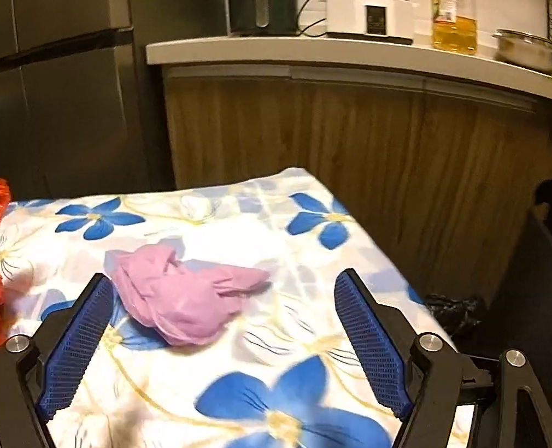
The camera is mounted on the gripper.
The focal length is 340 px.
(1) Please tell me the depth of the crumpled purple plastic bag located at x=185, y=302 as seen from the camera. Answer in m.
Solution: ~0.176 meters.
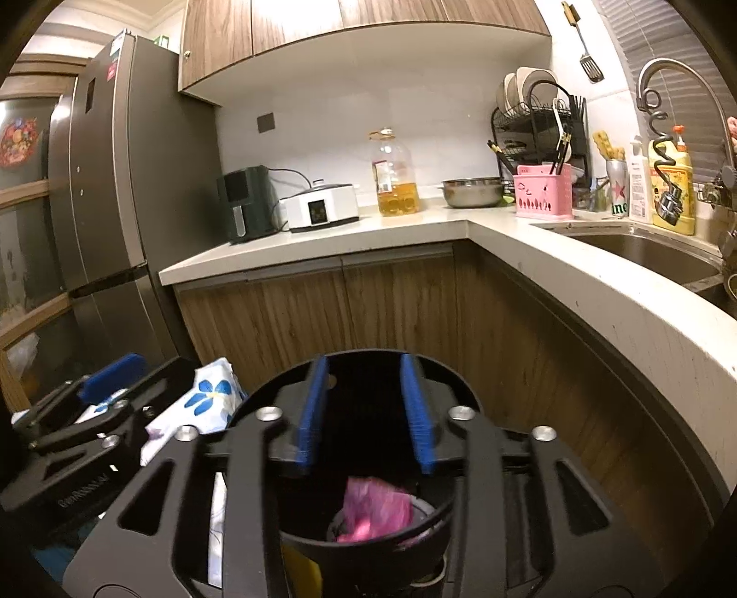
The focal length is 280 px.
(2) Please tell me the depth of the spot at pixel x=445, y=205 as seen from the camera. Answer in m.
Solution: ~1.162 meters.
